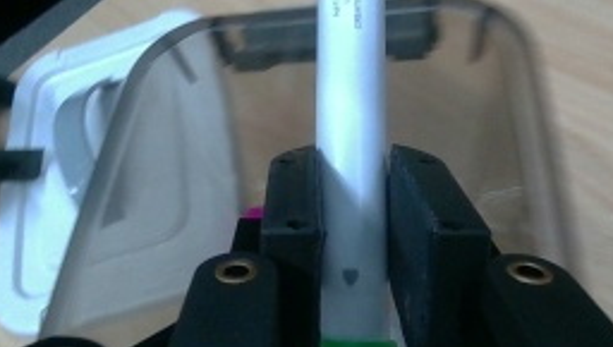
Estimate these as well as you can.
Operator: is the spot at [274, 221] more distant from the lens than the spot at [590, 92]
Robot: No.
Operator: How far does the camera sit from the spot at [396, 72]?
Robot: 23.8 cm or so.
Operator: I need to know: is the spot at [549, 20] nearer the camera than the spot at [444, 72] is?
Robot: No.
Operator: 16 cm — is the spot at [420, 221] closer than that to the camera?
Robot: Yes.
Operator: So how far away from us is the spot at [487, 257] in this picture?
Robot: Roughly 7.5 cm from the viewpoint.
